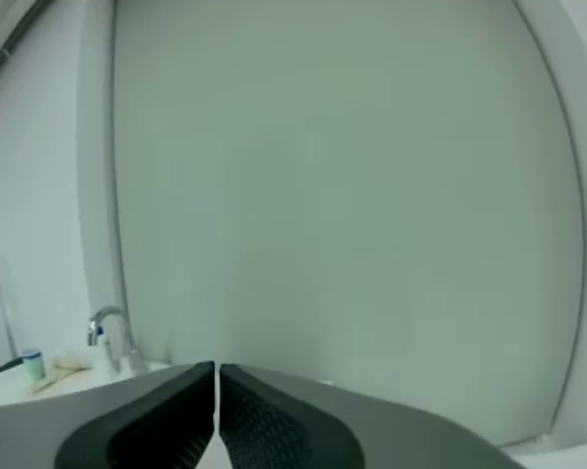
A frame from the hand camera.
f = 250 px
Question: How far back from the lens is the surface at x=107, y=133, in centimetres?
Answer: About 73.3 cm from the camera.

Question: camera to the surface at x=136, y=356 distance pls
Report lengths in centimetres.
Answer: Around 52.8 cm.

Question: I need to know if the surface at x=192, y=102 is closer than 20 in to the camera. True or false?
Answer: false

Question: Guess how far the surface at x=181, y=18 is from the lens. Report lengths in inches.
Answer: Depth: 26.9 in.

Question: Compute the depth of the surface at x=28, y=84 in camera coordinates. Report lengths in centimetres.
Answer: It's 65.2 cm away.

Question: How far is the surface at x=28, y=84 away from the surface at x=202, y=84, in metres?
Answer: Around 1.016 m, point to point.

